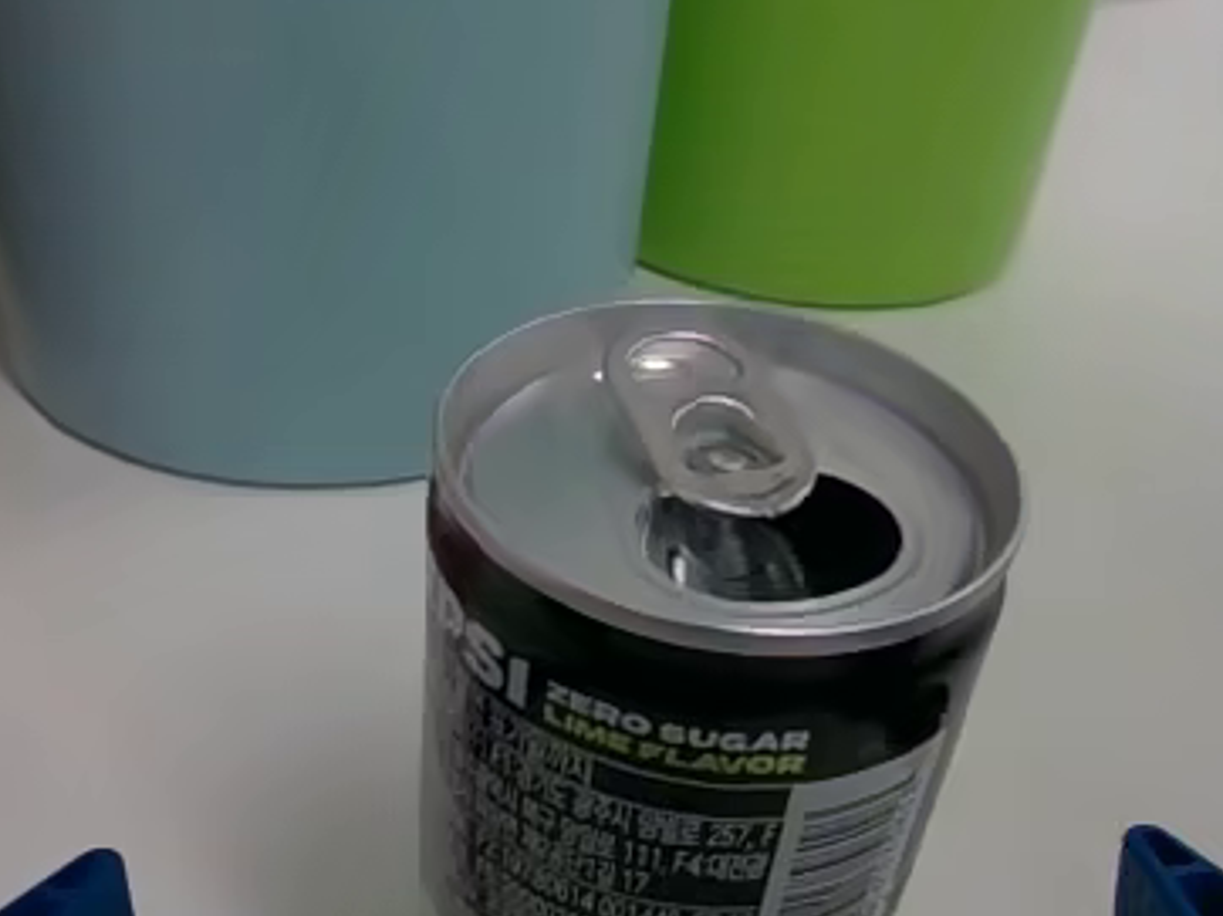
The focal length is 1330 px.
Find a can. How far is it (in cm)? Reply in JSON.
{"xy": [717, 768], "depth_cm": 10.5}
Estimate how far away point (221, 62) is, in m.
0.228
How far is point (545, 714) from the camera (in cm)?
10.8
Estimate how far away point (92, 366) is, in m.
0.274
